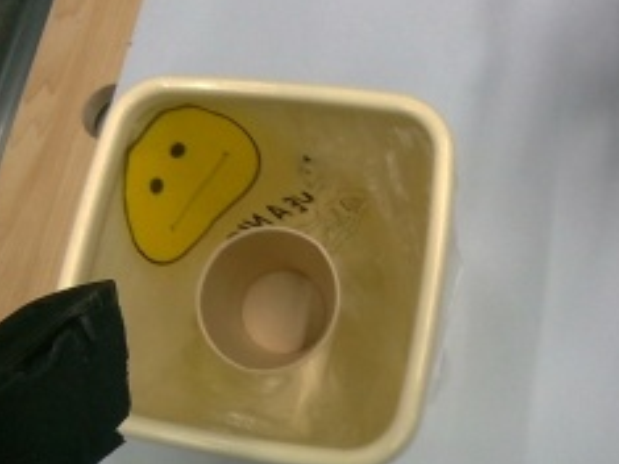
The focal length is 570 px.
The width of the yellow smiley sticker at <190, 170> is 3 in.
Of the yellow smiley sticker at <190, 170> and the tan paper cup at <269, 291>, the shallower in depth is the yellow smiley sticker.
